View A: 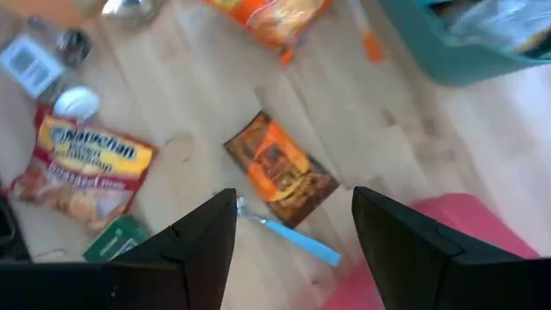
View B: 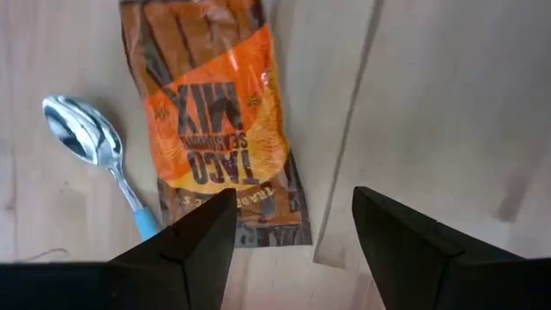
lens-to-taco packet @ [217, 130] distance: 128 mm
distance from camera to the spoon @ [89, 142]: 141 mm
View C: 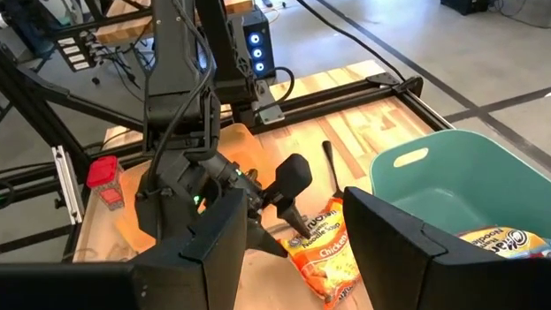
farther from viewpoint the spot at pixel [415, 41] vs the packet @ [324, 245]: the spot at pixel [415, 41]
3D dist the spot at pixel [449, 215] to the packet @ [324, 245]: 213 mm
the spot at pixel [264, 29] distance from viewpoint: 2252 mm
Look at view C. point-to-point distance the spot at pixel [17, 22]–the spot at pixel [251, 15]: 1521 mm
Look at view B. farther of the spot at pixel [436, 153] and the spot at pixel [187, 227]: the spot at pixel [436, 153]
